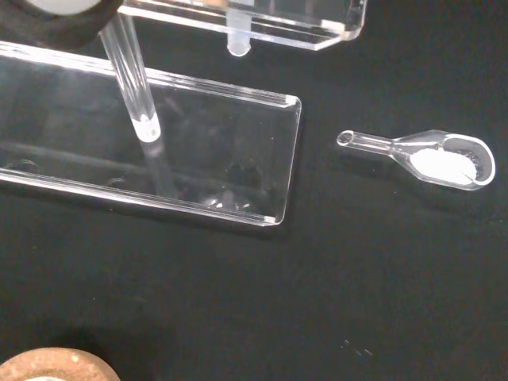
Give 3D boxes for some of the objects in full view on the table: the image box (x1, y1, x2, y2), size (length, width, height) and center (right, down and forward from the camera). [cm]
glass weighing funnel: [337, 130, 495, 190], [10.3, 3.1, 2.2], [11.0, -2.3, 32.8] cm

